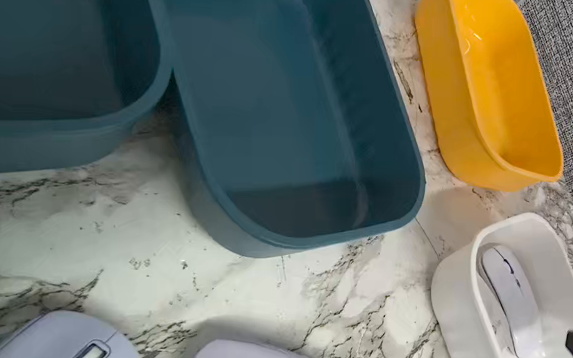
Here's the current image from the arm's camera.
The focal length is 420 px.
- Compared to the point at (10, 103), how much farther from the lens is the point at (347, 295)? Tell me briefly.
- Roughly 4.4 cm farther from the camera.
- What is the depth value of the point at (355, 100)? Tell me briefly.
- Depth: 34.8 cm.
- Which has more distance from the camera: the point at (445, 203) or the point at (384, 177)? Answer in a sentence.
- The point at (445, 203) is deeper.
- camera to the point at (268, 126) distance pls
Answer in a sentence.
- The camera is 33.1 cm from the point at (268, 126).
